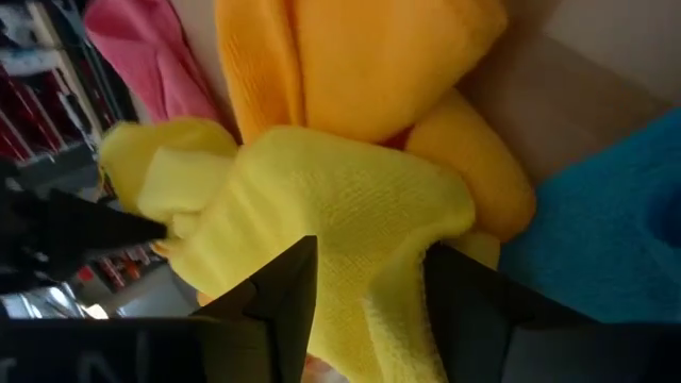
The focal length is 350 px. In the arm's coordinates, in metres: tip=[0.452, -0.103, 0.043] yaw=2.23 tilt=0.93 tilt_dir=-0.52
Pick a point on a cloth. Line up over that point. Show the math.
Cloth: at (367, 197)
Going straight down, the gripper lands at: (374, 254)
Gap right in the picture ≈ -0.010 m
Gap up in the picture ≈ 0.015 m
Picture right, in the arm's axes = (cos(yaw), sin(yaw)) = (cos(2.23), sin(2.23)) = (-0.612, 0.790)
Picture up, in the arm's axes = (-sin(yaw), cos(yaw)) = (-0.790, -0.612)
Move = gap right × picture right + gap up × picture up = -0.010 × (-0.612, 0.790) + 0.015 × (-0.790, -0.612) = (-0.006, -0.017) m
New position = tip + move = (0.452, -0.103) + (-0.006, -0.017) = (0.446, -0.120) m
Distance to move = √((-0.006)² + (-0.017)²) = 0.018 m
Lined up already (within 0.02 m)? 0.018 < 0.02, so yes
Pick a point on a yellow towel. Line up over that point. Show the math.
Yellow towel: at (369, 51)
Going straight down, the gripper lands at: (374, 254)
Gap right in the picture ≈ -0.031 m
Gap up in the picture ≈ 0.052 m
Picture right, in the arm's axes = (cos(yaw), sin(yaw)) = (cos(2.23), sin(2.23)) = (-0.612, 0.790)
Picture up, in the arm's axes = (-sin(yaw), cos(yaw)) = (-0.790, -0.612)
Move = gap right × picture right + gap up × picture up = -0.031 × (-0.612, 0.790) + 0.052 × (-0.790, -0.612) = (-0.022, -0.056) m
New position = tip + move = (0.452, -0.103) + (-0.022, -0.056) = (0.430, -0.159) m
Distance to move = √((-0.022)² + (-0.056)²) = 0.060 m
Lined up already (within 0.02 m)? 0.060 ≥ 0.02, so no
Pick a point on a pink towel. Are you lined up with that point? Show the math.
Pink towel: at (133, 27)
Going straight down, the gripper lands at: (374, 254)
Gap right in the picture ≈ -0.240 m
Gap up in the picture ≈ 0.030 m
Picture right, in the arm's axes = (cos(yaw), sin(yaw)) = (cos(2.23), sin(2.23)) = (-0.612, 0.790)
Picture up, in the arm's axes = (-sin(yaw), cos(yaw)) = (-0.790, -0.612)
Move = gap right × picture right + gap up × picture up = -0.240 × (-0.612, 0.790) + 0.030 × (-0.790, -0.612) = (0.123, -0.208) m
New position = tip + move = (0.452, -0.103) + (0.123, -0.208) = (0.575, -0.311) m
Distance to move = √(0.123² + (-0.208)²) = 0.242 m
Lined up (within 0.02 m)? 0.242 ≥ 0.02, so no
